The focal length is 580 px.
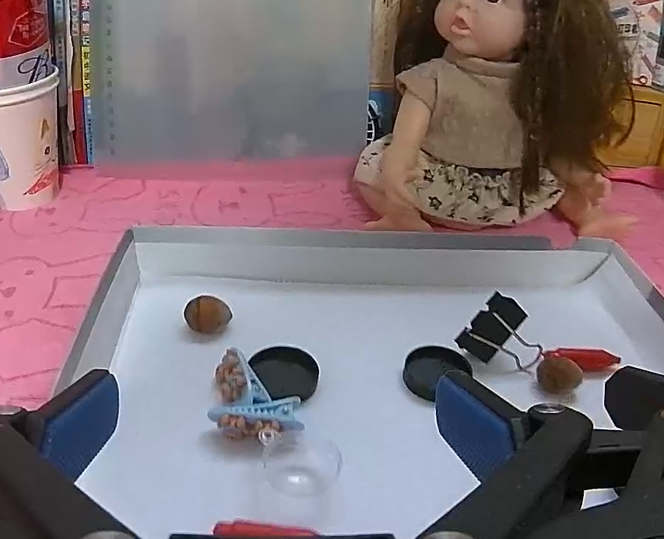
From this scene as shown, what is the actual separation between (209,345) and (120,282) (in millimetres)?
59

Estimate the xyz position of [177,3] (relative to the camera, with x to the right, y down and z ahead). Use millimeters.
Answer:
(-119, -208, 409)

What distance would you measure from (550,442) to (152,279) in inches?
10.67

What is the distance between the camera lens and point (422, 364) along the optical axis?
27.6 cm

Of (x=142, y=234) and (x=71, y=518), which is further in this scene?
(x=142, y=234)

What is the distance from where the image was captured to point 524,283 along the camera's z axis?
1.131 ft

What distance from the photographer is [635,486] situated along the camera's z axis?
0.071 m

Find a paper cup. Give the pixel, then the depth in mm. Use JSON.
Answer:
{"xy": [16, 148], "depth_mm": 359}

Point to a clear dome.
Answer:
(300, 466)

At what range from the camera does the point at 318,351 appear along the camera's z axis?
0.286 metres

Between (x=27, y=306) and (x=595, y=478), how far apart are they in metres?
0.298

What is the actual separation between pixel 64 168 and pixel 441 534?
46.3 cm

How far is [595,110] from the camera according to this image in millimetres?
365

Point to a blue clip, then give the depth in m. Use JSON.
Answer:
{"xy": [256, 409], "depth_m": 0.231}

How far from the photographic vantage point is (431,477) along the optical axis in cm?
22.7

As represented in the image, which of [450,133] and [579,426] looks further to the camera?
[450,133]

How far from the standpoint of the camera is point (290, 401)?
0.236 meters

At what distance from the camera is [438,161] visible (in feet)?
1.387

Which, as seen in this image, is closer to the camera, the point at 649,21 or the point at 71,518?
the point at 71,518

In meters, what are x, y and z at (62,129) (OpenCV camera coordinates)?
(-0.222, -0.115, 0.435)

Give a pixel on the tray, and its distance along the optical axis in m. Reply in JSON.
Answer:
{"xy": [627, 283], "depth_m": 0.322}
